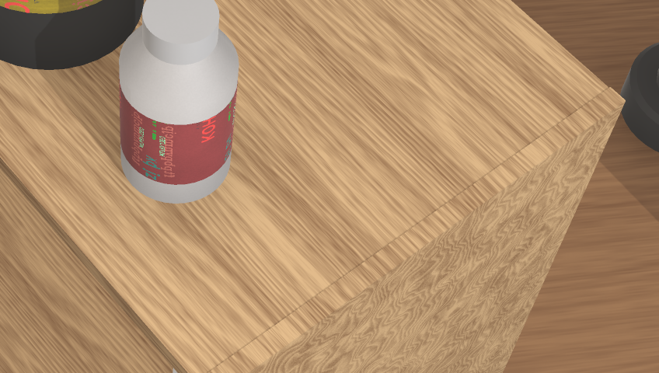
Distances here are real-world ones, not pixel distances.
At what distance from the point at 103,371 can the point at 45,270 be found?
8.3 centimetres

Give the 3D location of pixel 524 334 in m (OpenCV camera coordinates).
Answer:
(0.129, 0.098, 0.988)

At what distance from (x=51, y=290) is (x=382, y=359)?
304 millimetres

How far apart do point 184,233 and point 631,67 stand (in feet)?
1.76

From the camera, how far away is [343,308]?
2.080ft

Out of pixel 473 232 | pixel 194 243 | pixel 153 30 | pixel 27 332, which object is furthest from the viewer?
pixel 27 332

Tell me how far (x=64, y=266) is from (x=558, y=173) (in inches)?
15.05

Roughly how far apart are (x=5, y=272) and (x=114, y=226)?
34.3cm

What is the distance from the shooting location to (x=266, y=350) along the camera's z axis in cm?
61.5

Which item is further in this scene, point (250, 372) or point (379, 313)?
point (379, 313)

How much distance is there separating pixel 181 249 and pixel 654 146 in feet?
1.75

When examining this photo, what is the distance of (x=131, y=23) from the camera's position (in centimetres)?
69.4

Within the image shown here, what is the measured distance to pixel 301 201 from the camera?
2.158 feet

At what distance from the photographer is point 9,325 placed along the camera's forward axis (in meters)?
0.94

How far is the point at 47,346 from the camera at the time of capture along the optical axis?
3.069ft

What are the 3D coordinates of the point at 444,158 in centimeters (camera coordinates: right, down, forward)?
(5.2, -1.3, 67.9)

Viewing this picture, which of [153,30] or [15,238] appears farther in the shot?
[15,238]

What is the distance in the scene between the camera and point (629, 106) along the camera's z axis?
42.48 inches

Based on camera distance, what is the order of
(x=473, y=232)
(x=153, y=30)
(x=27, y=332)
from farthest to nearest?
(x=27, y=332) > (x=473, y=232) > (x=153, y=30)

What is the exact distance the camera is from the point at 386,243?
650 mm

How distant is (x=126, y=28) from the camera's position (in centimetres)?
69.0

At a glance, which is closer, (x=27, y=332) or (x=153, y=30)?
(x=153, y=30)

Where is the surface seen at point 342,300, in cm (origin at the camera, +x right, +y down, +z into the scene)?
(0.5, 4.8, 63.2)
